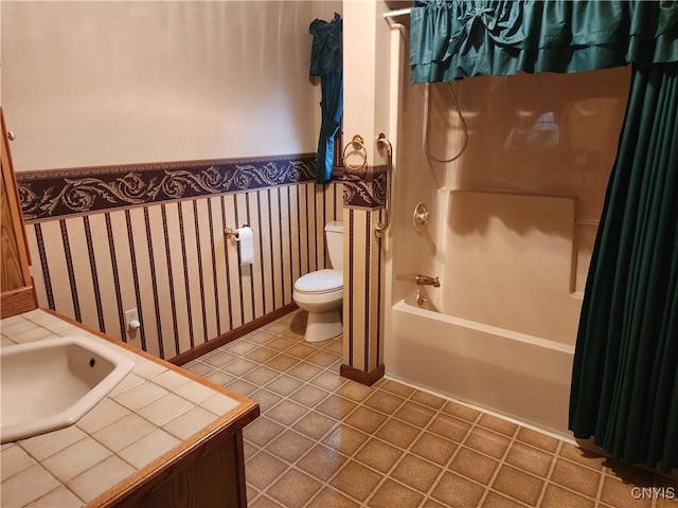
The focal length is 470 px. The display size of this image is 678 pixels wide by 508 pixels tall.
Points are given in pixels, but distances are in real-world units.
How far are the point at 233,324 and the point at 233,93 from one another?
1.47 m

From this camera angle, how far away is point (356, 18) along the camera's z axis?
87.1 inches

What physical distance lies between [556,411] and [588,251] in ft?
2.84

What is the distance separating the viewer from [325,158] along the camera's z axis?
136 inches

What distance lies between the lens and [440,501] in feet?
5.94

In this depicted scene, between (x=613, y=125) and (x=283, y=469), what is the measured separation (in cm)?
223

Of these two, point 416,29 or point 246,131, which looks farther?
point 246,131

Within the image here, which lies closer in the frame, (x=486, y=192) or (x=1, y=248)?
(x=1, y=248)

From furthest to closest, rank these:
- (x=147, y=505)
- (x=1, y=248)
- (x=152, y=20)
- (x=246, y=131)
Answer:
(x=246, y=131)
(x=152, y=20)
(x=1, y=248)
(x=147, y=505)

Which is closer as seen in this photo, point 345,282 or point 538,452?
point 538,452

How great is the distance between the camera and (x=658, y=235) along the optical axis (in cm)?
166

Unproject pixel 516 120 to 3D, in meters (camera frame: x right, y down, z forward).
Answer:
(0.97, -0.74, 2.59)

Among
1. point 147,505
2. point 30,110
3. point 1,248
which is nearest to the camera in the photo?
point 147,505

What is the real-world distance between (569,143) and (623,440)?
1.45 meters

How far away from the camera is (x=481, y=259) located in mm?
2770

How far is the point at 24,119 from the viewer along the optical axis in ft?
6.45

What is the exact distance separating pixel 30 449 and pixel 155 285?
170cm

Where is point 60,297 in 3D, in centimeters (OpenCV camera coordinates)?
(-131, 21, 221)

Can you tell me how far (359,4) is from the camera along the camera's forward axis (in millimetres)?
2191

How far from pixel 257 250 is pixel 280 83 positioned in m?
1.14

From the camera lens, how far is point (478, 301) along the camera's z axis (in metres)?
2.83

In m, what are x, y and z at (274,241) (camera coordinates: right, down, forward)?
(-0.46, -0.09, 3.36)

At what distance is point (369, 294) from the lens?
2504 millimetres
